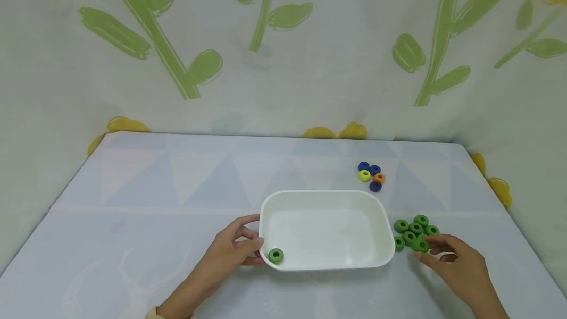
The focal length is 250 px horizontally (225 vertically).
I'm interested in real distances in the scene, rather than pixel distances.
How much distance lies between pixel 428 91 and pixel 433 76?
4.8 cm

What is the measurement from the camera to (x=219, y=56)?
54.1 cm

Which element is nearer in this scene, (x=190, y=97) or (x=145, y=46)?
(x=145, y=46)

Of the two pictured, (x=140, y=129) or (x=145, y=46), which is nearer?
(x=145, y=46)

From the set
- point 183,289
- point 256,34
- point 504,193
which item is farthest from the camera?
point 504,193

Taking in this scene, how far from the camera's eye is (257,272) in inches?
18.19

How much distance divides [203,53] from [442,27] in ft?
1.650

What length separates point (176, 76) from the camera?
0.569m

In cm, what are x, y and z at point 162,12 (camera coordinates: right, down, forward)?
(-22.0, -29.9, 46.8)

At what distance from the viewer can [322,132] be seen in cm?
70.2

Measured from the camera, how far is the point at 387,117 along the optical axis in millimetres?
666

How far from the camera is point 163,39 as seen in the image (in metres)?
0.507

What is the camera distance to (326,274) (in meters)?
0.461

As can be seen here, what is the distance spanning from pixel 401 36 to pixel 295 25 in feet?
0.732

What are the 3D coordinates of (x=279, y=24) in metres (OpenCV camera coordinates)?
(-0.007, -0.296, 0.484)

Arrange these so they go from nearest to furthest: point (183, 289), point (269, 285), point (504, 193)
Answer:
point (183, 289)
point (269, 285)
point (504, 193)

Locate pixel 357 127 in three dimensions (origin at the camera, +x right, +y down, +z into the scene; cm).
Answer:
(21.1, -10.0, 69.0)

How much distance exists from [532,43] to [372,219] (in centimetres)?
57.3

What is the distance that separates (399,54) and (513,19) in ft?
0.809

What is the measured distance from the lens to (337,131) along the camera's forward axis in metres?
0.698

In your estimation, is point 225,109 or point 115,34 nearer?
point 115,34

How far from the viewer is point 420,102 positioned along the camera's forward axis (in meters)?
0.624

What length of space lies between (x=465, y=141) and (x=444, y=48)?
32.9cm
